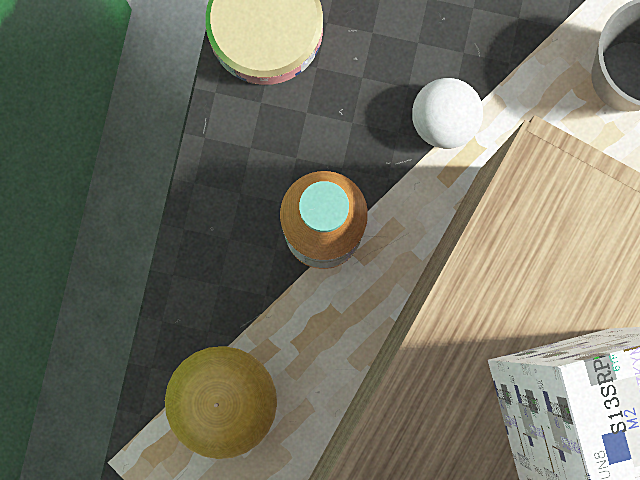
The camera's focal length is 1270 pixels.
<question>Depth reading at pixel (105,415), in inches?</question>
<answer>64.8 inches.</answer>
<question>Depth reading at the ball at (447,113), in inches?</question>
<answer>35.1 inches.</answer>
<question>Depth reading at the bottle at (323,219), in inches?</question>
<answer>30.1 inches.</answer>
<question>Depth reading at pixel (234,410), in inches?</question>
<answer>33.7 inches.</answer>
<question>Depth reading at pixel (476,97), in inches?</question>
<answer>35.6 inches.</answer>
